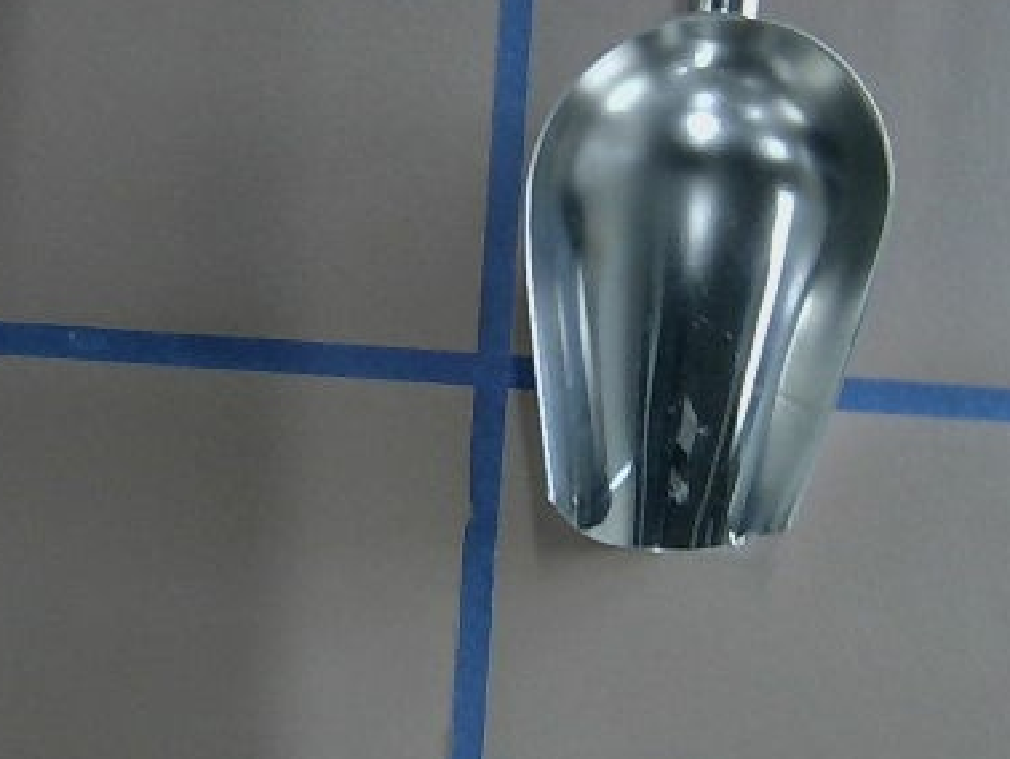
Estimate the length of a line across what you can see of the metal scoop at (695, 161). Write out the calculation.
True size ≈ 9.5 cm
Opposite edges: (530, 161), (891, 161)
Apparent size = 891 − 530 = 361 px
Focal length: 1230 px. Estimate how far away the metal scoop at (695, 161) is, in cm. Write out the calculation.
Depth = focal length × true size ÷ apparent size = 1230 × 9.5 ÷ 361 = 32.4 cm
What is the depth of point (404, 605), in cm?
36.7
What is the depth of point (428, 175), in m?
0.372
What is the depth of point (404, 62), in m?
0.373
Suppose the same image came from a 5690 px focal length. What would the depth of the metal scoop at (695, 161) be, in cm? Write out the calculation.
Depth = focal length × true size ÷ apparent size = 5690 × 9.5 ÷ 361 = 149.7 cm
